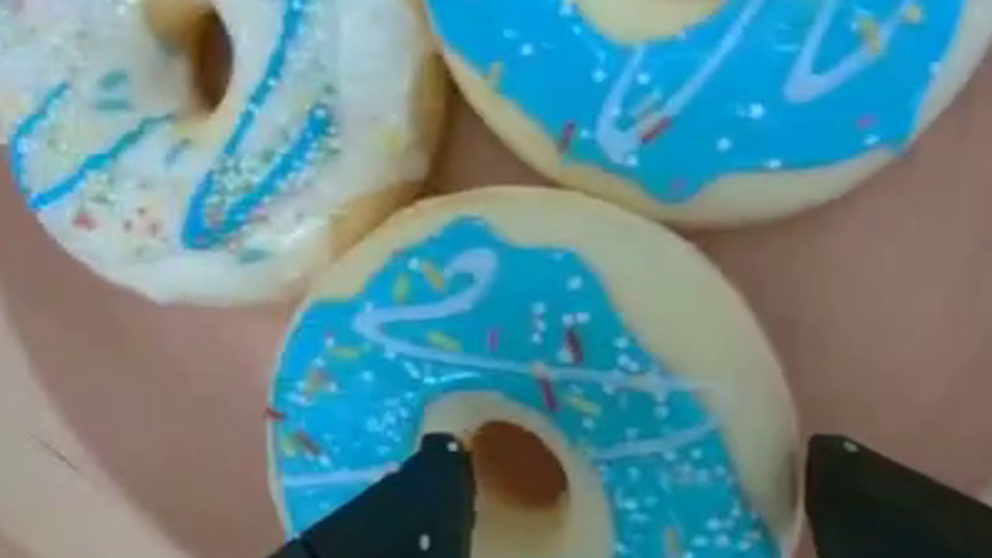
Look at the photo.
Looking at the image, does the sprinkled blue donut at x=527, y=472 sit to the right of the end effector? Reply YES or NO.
NO

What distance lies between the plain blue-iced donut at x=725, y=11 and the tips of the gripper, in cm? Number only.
6

